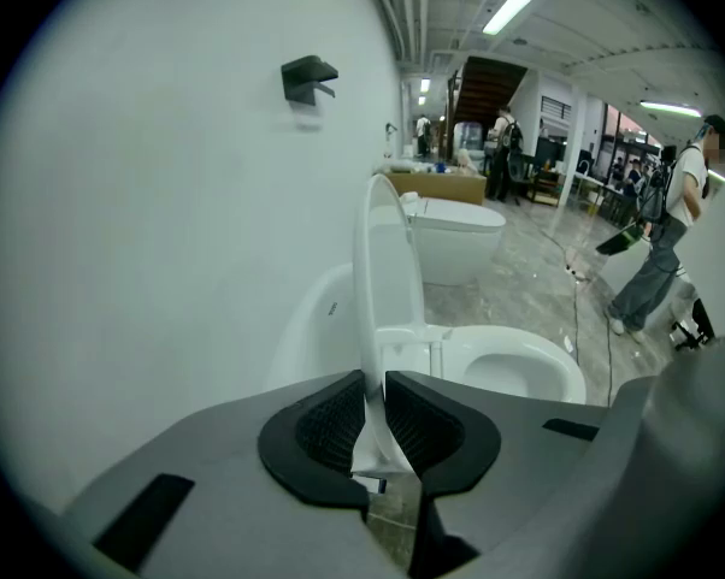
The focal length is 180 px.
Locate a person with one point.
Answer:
[667,240]

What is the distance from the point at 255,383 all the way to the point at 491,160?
13.606 feet

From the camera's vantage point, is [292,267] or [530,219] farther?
[530,219]

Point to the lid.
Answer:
[383,265]

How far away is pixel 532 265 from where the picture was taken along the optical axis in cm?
120.8

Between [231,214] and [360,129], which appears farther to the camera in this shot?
[360,129]

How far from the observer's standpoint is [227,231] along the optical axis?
281 millimetres

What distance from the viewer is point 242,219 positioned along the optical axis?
30.9 cm

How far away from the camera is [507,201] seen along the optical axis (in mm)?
2447

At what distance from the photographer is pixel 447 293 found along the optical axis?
44.42 inches

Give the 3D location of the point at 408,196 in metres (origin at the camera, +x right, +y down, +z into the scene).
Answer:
(0.285, -0.577, 1.034)

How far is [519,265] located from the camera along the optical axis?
1230 mm

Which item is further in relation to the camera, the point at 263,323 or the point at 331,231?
the point at 331,231

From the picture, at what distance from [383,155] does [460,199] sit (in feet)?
2.137

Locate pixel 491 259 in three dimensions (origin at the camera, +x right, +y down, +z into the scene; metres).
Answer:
(1.088, -0.249, 1.325)

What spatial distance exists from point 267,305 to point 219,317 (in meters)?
0.129

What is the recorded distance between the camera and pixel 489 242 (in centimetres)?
88.4

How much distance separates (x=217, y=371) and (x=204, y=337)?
7.4 cm

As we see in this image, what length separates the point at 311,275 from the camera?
0.594 metres
